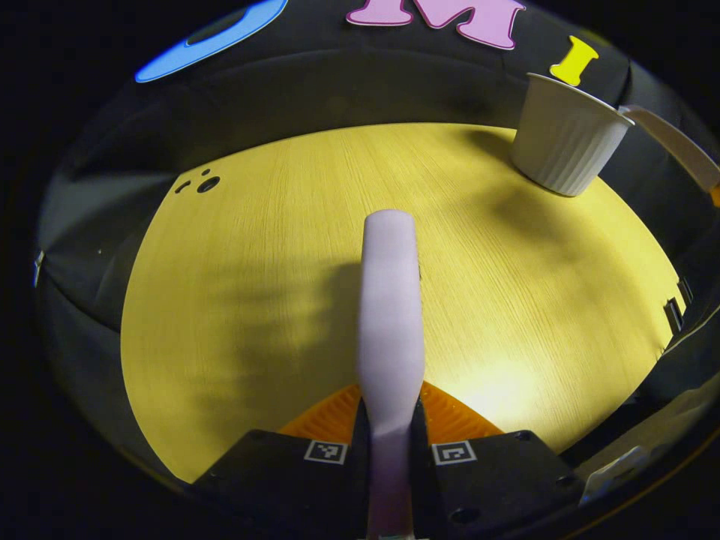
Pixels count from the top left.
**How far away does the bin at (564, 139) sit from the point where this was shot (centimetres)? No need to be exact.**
22

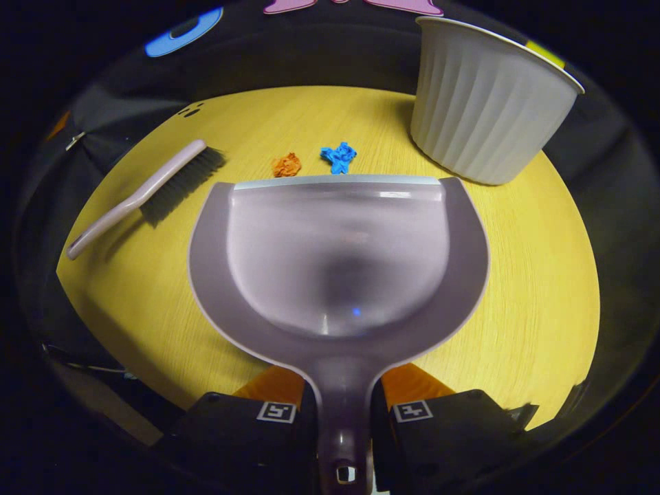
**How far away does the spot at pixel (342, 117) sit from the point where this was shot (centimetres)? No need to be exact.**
35

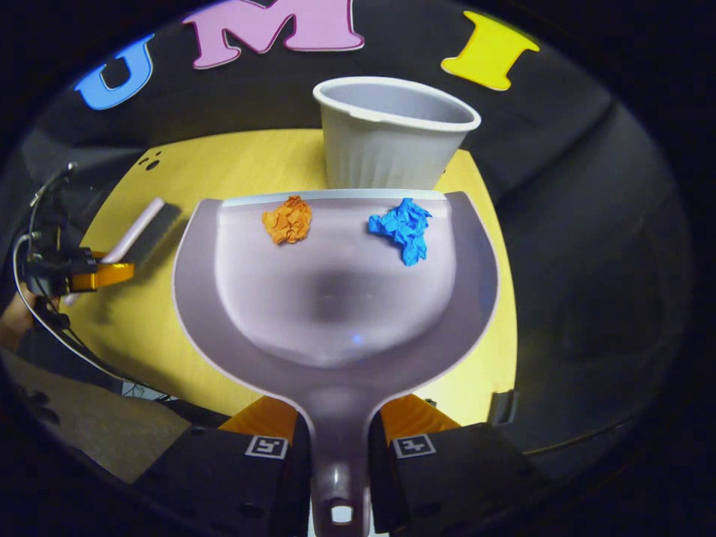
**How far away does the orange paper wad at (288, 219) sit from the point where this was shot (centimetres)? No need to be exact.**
17

